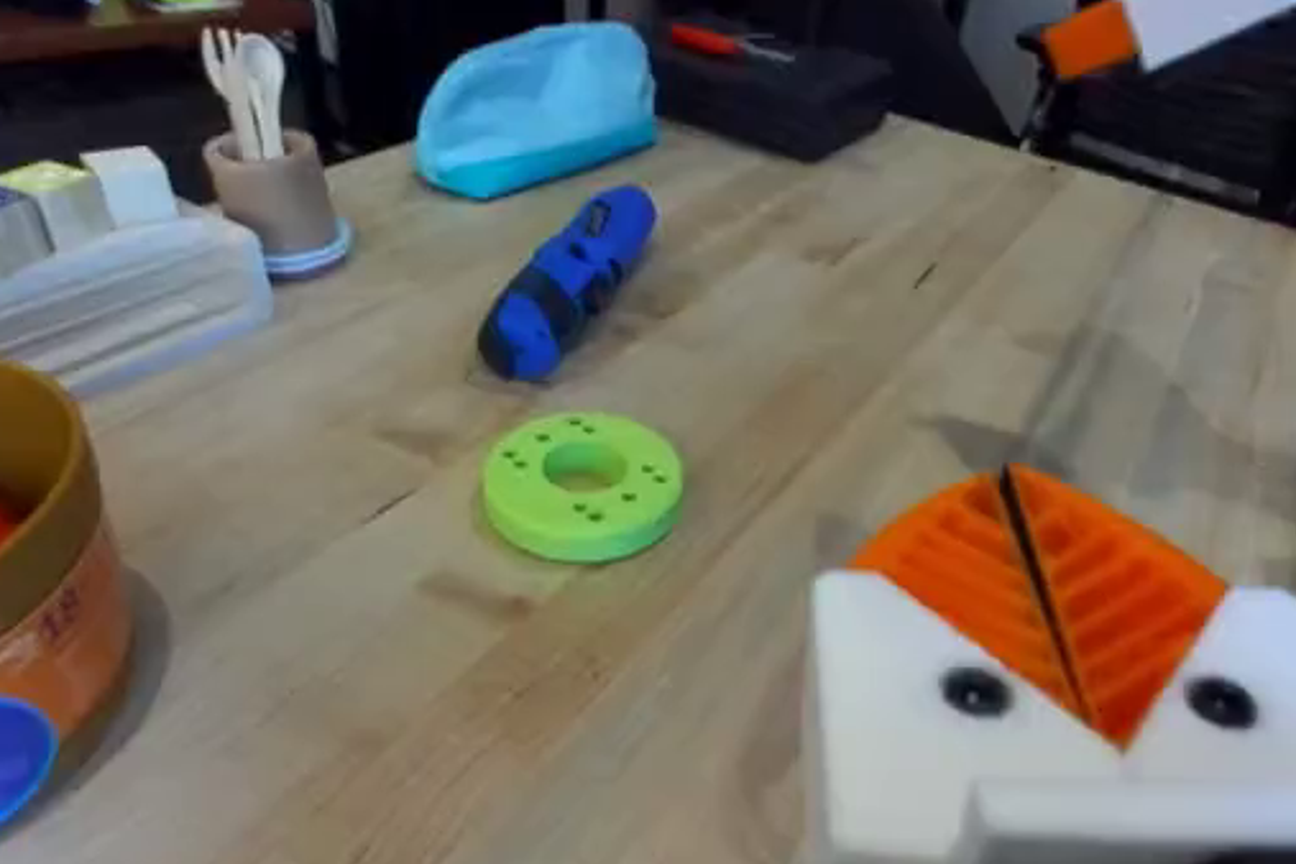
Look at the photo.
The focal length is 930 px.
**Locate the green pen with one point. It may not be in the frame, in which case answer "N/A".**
N/A

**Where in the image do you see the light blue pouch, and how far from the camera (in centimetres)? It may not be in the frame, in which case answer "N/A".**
[543, 108], 69.5 cm

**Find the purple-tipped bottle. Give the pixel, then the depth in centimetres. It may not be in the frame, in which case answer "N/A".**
N/A

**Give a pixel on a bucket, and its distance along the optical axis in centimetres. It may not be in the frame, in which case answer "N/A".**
[19, 594], 24.6 cm

